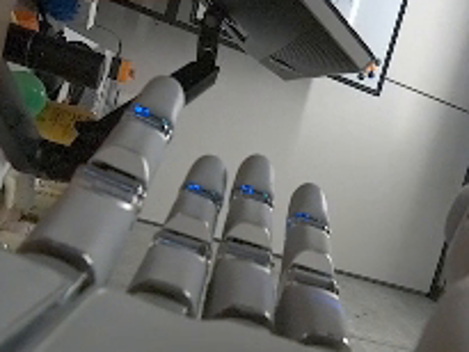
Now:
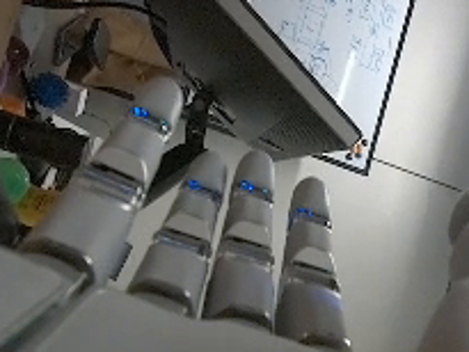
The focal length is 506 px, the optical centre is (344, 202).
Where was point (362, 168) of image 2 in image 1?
[374, 88]
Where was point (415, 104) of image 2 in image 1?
[431, 21]
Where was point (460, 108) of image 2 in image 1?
out of view
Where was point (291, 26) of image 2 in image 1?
out of view
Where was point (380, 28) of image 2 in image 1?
out of view
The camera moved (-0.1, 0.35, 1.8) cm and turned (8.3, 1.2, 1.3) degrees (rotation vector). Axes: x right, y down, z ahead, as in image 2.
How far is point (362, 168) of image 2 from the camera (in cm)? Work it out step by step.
In image 1: (374, 88)
Lens distortion: small, but non-square pixels can throw off triangulation
Depth by eye: about 210.3 cm
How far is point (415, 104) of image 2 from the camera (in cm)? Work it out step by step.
In image 1: (431, 21)
Lens distortion: small, but non-square pixels can throw off triangulation
Depth by eye: about 239.5 cm
